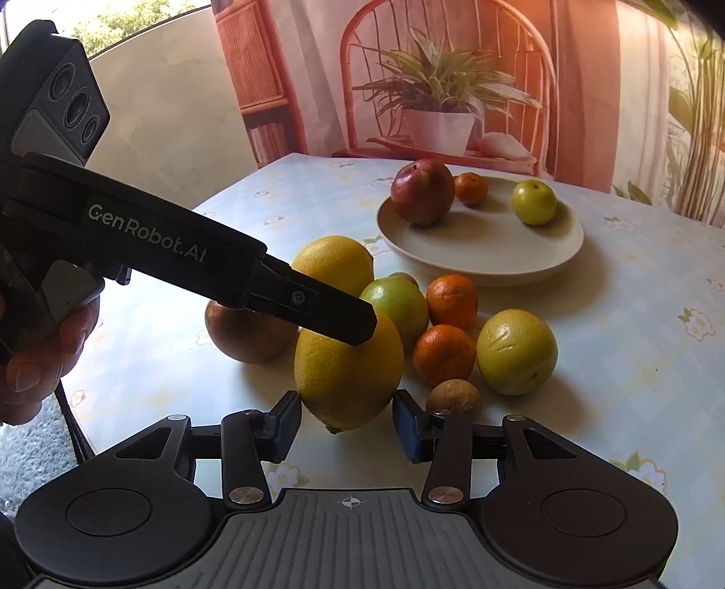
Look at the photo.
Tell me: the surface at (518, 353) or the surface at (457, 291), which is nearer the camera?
Should be the surface at (518, 353).

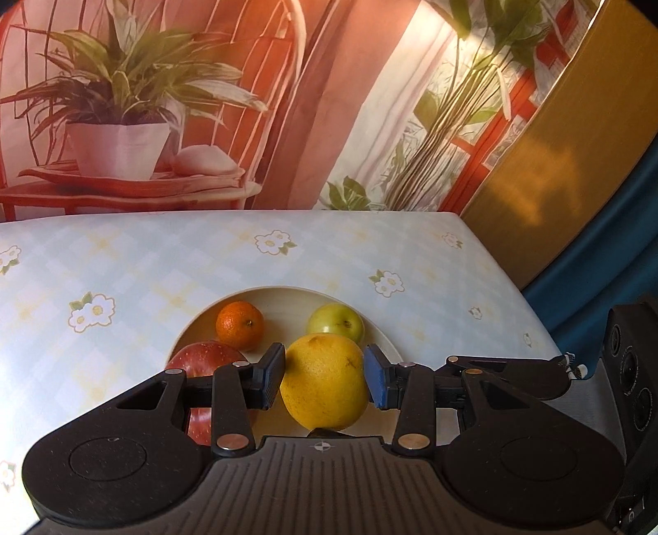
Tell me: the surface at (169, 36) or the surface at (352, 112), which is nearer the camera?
Should be the surface at (169, 36).

